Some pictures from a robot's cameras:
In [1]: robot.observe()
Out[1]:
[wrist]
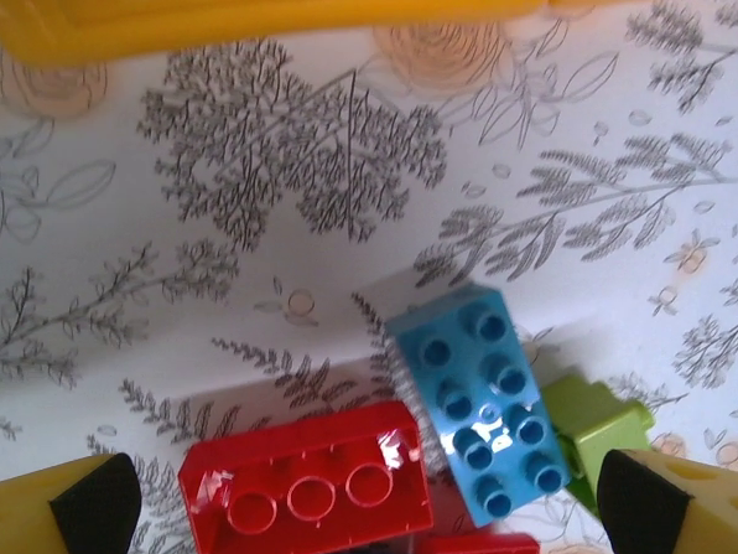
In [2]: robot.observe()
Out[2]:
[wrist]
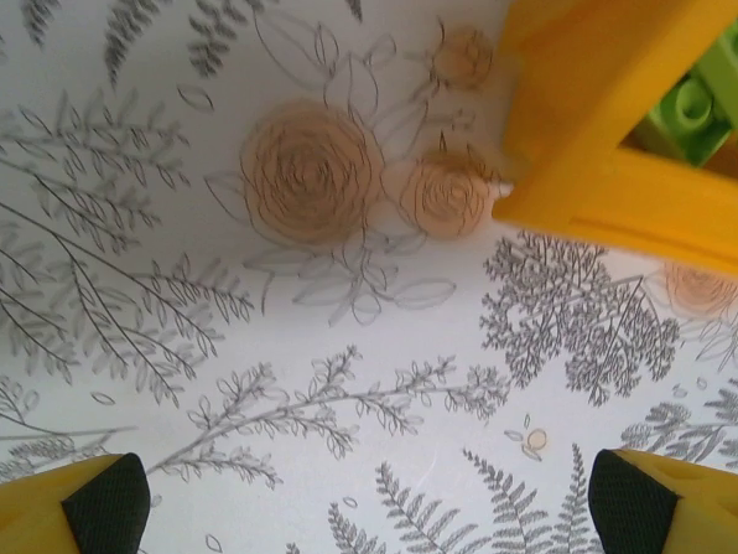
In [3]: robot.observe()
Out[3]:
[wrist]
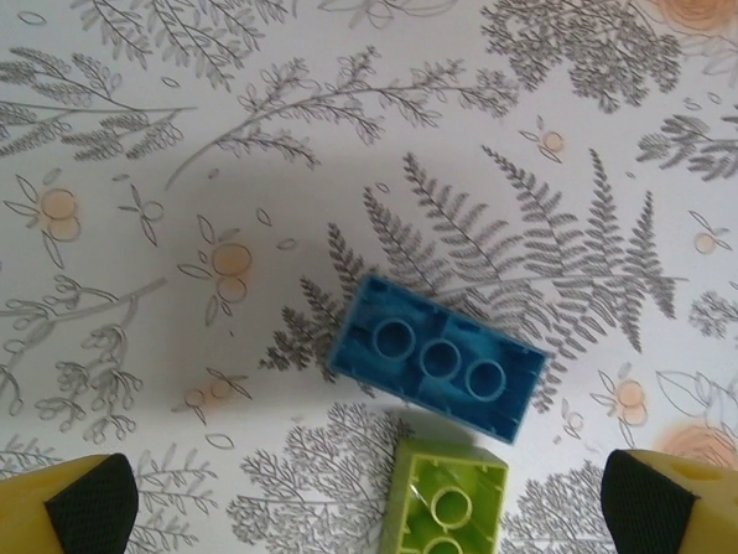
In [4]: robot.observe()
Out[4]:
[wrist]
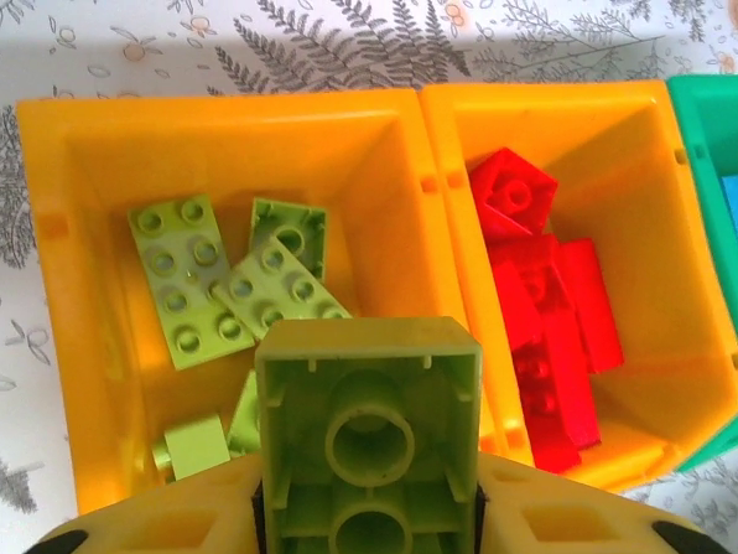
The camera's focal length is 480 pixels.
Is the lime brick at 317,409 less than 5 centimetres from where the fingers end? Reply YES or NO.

YES

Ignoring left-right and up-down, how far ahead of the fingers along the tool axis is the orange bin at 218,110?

roughly 8.2 centimetres

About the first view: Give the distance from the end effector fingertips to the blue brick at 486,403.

roughly 5.4 centimetres

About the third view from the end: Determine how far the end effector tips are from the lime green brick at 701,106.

roughly 14.6 centimetres

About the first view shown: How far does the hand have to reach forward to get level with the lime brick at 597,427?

roughly 3.1 centimetres

